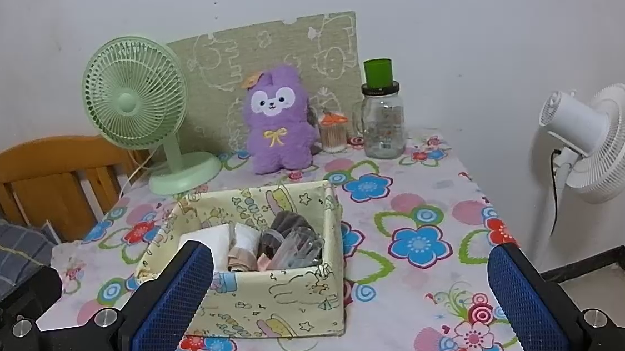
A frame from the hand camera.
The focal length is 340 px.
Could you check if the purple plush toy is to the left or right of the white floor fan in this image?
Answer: left
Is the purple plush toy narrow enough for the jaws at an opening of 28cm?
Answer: Yes.
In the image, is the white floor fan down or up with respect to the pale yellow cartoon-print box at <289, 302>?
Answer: up
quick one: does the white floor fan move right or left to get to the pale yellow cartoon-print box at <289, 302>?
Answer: left
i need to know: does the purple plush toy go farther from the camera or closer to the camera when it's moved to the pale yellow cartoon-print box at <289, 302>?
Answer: closer
